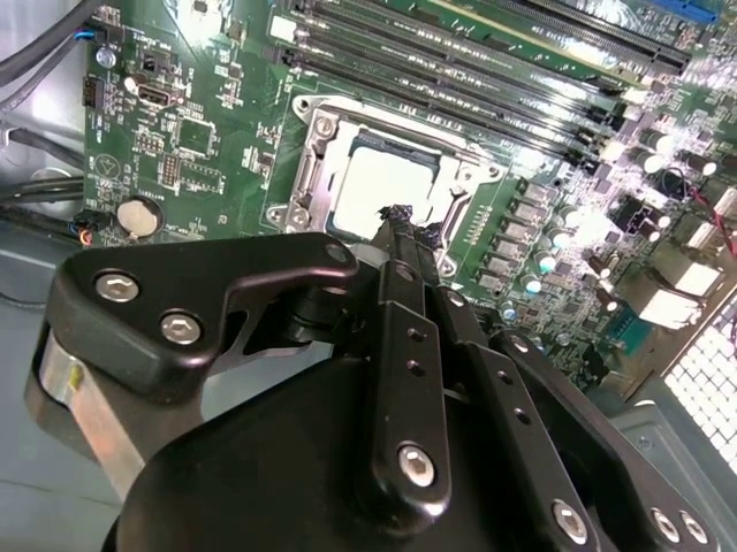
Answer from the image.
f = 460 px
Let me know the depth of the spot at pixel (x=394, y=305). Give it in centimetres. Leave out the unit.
9.9
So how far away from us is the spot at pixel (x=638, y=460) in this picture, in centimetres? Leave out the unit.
8.9
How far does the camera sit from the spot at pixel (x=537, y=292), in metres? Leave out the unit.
0.250
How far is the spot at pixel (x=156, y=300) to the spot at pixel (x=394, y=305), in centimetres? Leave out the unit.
4.8
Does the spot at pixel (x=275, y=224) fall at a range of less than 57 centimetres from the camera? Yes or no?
Yes.
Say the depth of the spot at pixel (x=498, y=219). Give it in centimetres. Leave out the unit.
23.0
